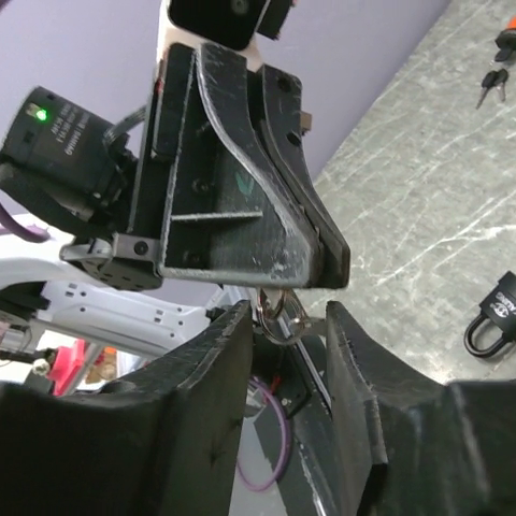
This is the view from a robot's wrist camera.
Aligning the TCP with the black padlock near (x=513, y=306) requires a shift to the right.
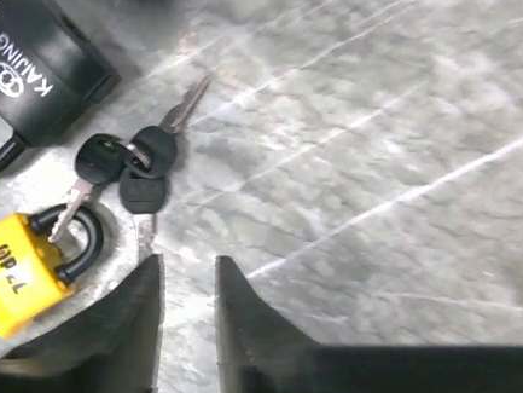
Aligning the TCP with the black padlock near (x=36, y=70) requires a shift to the left.
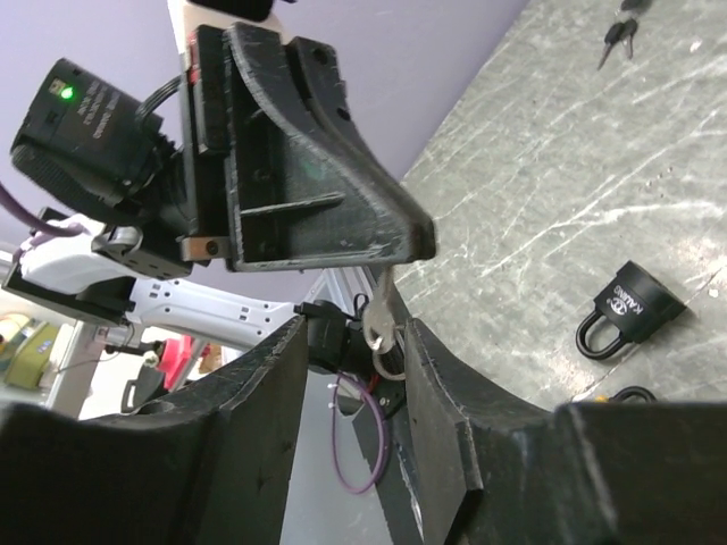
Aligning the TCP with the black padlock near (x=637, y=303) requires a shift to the right.
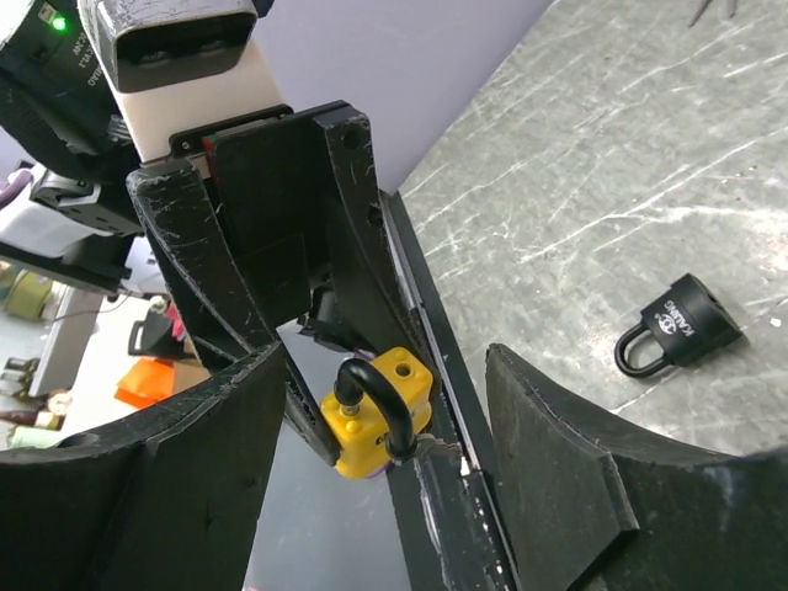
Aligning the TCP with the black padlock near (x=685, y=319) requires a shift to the right.
